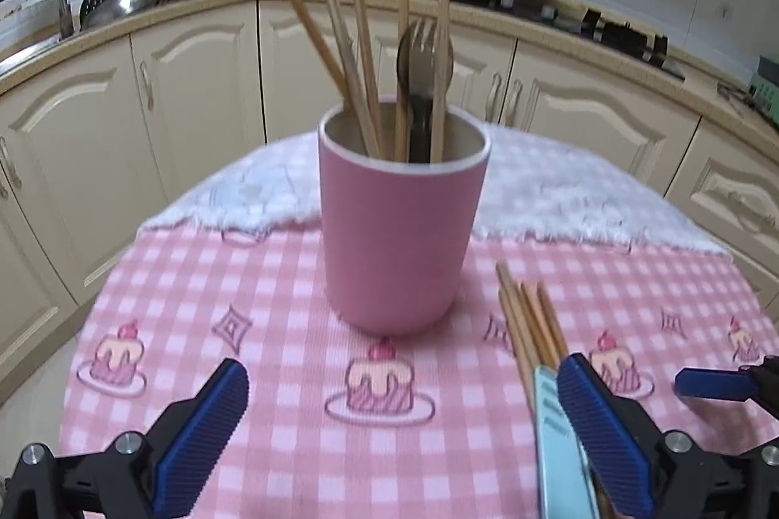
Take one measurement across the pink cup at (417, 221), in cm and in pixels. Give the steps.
True size ≈ 7.2 cm
Opposite edges: (322, 220), (472, 223)
Size in the image = √((472 − 322)² + (223 − 220)²) = 150 px
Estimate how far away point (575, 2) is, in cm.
67.4
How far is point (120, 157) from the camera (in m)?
0.827
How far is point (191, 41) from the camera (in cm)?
85.4
